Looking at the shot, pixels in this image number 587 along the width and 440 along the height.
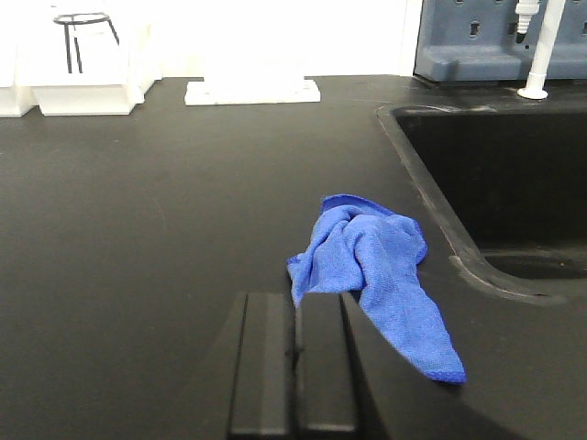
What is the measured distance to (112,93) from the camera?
2.187 feet

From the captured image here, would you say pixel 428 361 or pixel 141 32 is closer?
pixel 428 361

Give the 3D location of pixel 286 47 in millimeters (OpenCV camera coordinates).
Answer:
(-10, -246, 714)

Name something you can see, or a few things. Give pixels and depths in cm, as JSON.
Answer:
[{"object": "sink", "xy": [495, 174], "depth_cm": 75.8}]

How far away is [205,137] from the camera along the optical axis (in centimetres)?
61.9

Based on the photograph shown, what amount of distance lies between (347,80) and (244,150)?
0.354 m

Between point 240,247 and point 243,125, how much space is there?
0.979ft

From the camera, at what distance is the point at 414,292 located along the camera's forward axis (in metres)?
0.299

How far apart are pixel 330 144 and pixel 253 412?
53.8 centimetres

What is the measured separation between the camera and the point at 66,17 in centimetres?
65.6

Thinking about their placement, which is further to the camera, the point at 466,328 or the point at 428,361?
the point at 466,328

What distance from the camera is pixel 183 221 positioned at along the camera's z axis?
44.1cm

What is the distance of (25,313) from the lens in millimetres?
335

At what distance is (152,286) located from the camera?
1.181 ft

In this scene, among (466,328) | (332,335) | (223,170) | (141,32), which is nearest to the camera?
(332,335)

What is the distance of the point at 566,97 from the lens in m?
0.738

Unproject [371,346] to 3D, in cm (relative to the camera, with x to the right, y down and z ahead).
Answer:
(1.5, 2.8, 9.0)

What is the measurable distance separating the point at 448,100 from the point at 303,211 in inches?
16.38
